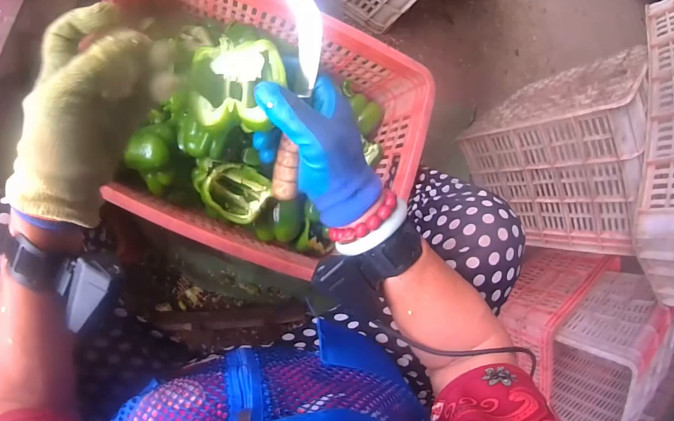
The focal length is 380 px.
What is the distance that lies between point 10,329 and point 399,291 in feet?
1.05

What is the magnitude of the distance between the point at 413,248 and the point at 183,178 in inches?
15.64

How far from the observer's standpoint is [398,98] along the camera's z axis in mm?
643

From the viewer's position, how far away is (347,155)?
28.4 cm

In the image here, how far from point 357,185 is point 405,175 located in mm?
272

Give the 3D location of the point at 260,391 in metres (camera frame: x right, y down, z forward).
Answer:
(-0.047, 0.134, 0.250)

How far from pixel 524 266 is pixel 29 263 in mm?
1113

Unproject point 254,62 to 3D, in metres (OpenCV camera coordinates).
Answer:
(-0.062, -0.114, 0.269)

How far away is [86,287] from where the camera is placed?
216mm

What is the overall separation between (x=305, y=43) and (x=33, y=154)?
0.749 feet

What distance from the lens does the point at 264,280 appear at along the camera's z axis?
76.0cm

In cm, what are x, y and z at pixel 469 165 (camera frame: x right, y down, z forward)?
(32.8, -9.7, 88.2)

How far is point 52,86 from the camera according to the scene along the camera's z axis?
17.8cm

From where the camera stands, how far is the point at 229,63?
0.877 feet

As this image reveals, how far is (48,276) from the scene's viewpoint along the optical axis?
20.9 cm

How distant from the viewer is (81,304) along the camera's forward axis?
219 mm

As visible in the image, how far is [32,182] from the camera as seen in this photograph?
0.19 meters

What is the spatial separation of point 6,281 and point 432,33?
998 millimetres
